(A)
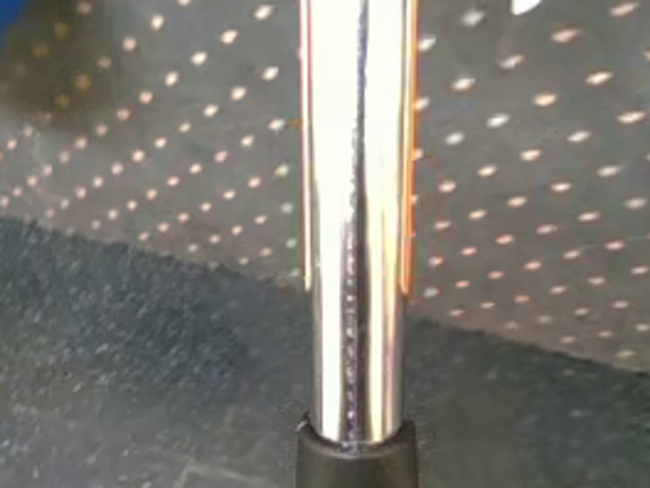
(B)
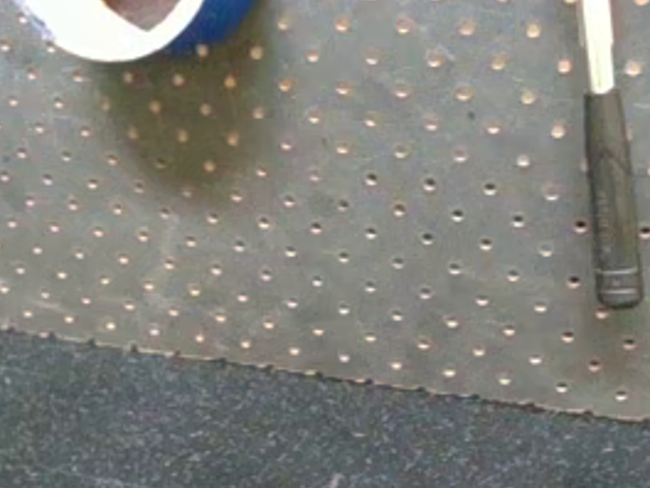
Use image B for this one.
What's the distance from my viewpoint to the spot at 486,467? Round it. 34 cm
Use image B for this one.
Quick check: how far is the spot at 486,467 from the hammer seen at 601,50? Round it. 17 cm
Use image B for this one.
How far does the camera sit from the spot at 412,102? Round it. 34 cm
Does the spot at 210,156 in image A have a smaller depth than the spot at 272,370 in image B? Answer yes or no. yes
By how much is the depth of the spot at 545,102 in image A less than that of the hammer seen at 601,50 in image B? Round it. 6 cm
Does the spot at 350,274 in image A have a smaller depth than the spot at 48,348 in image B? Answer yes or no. yes
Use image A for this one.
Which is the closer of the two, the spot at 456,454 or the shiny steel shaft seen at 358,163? the shiny steel shaft seen at 358,163
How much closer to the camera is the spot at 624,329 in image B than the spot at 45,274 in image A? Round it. 7 cm
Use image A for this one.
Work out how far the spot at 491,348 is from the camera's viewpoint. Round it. 37 cm
